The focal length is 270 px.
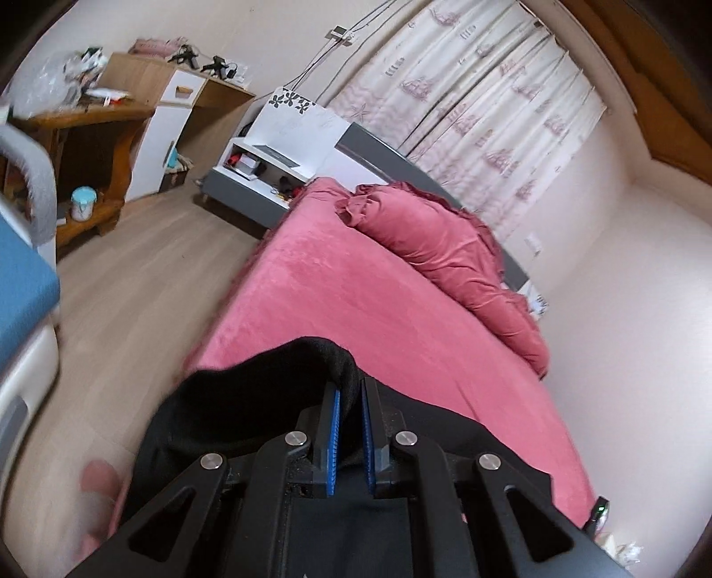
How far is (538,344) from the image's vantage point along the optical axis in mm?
1378

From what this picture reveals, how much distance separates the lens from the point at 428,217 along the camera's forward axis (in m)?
1.134

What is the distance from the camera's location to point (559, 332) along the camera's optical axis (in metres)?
1.977

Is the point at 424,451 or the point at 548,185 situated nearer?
the point at 424,451

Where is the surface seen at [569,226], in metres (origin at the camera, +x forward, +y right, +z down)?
(1.820, 2.025, -0.779)

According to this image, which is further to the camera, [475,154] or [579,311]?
[579,311]

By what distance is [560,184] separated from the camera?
5.289ft

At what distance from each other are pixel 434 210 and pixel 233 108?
152.4cm

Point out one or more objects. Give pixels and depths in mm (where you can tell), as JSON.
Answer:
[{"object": "black pants", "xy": [249, 400]}, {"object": "white bedside cabinet", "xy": [272, 146], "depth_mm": 1496}, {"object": "bunched red duvet", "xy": [450, 249], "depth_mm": 1169}, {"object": "bed", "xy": [356, 293], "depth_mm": 637}, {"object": "wood floor", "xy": [147, 284], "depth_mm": 813}]

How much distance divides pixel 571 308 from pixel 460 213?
1.516 m

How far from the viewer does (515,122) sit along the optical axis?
1336 mm

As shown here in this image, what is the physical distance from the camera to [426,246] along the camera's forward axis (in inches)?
43.63

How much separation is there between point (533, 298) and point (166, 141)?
2906 mm

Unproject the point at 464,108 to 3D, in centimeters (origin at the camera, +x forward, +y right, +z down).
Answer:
(133.6, 76.6, -134.9)

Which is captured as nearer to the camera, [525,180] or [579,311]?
[525,180]

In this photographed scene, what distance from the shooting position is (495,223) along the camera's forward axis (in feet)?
5.980

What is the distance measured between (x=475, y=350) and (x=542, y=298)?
1.955 meters

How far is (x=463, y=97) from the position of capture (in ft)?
4.233
